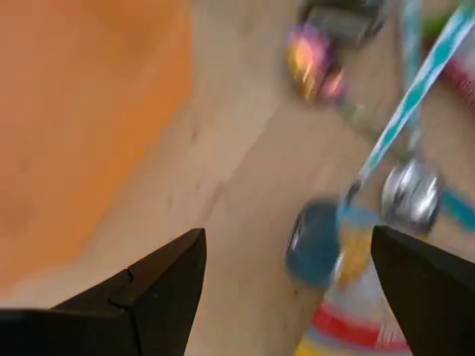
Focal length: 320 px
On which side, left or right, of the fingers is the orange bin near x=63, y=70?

Left.

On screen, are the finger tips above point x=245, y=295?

Yes.

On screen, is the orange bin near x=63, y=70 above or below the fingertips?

Above.

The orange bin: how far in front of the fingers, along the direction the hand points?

14.3 centimeters.

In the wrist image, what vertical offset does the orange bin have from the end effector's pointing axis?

5.2 centimeters up.

